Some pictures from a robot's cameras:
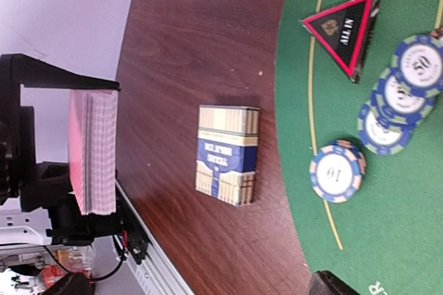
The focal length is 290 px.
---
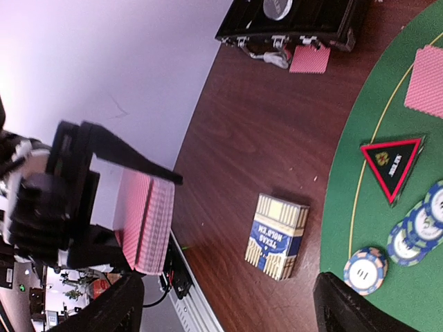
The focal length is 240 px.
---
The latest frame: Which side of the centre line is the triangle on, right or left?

right

